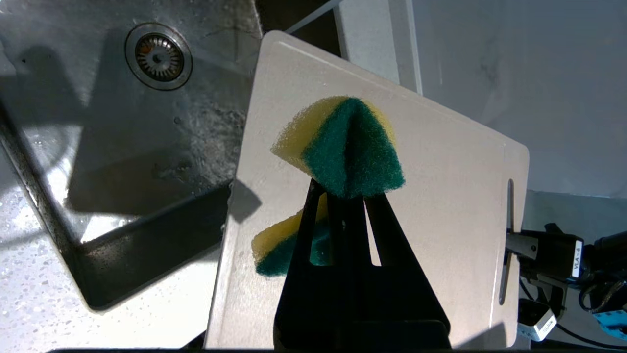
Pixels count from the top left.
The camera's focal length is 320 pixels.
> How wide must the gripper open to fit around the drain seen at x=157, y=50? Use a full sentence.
The estimated width of the drain seen at x=157, y=50 is 11.0 cm.
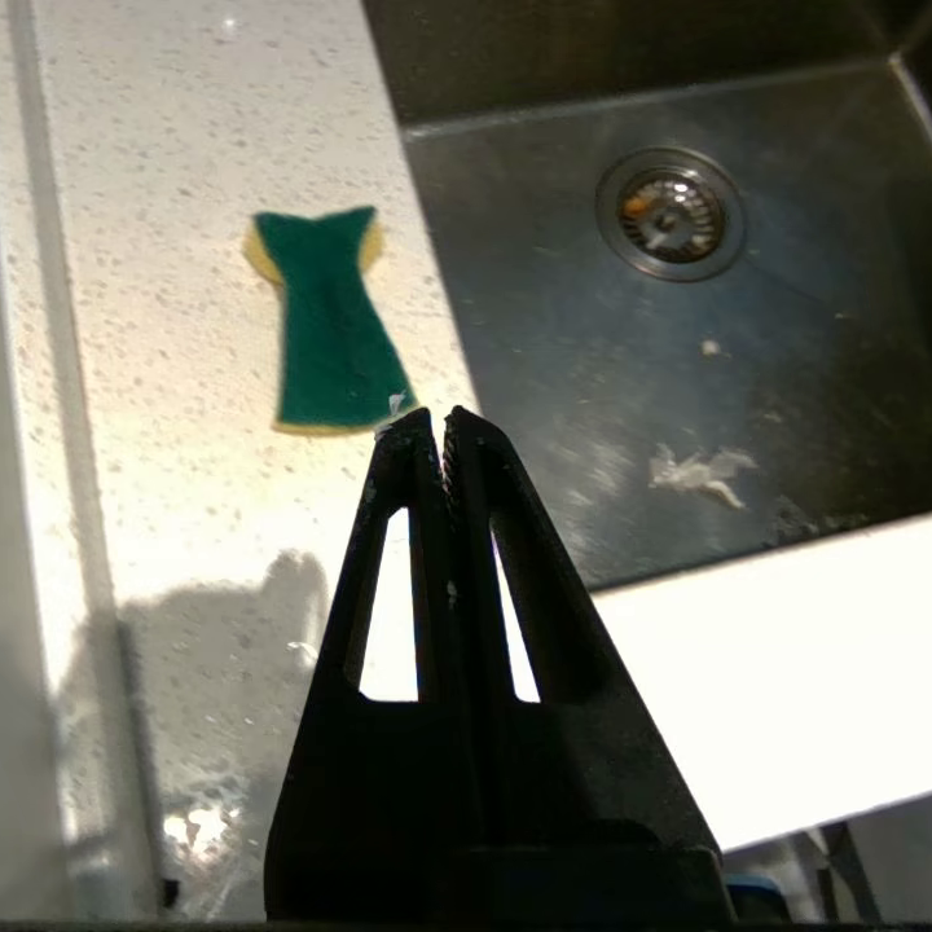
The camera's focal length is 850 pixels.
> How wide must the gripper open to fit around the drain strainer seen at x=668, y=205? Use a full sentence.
The estimated width of the drain strainer seen at x=668, y=205 is 10.8 cm.
